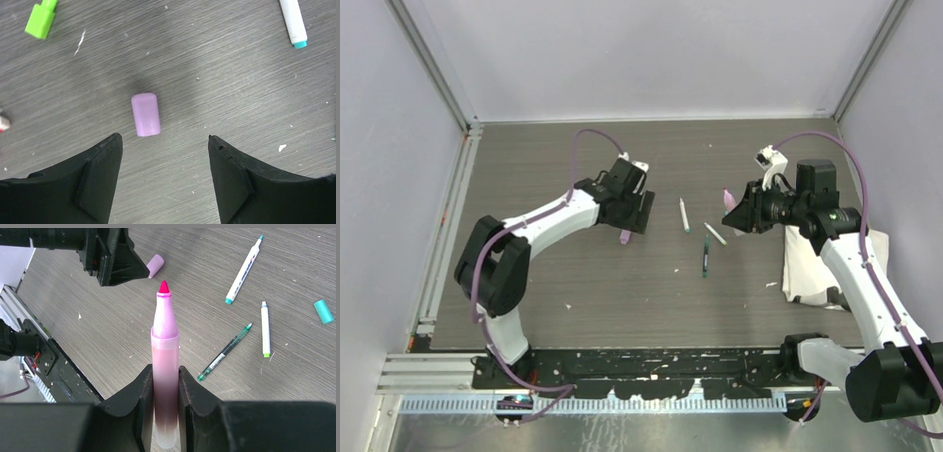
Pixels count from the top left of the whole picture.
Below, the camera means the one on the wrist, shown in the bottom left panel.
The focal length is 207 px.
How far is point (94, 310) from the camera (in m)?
0.481
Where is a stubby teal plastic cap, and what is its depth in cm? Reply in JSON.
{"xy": [323, 311], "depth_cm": 26.2}
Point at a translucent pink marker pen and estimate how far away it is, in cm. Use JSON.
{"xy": [165, 327], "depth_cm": 9.9}
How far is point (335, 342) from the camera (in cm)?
26.0
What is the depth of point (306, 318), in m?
0.278
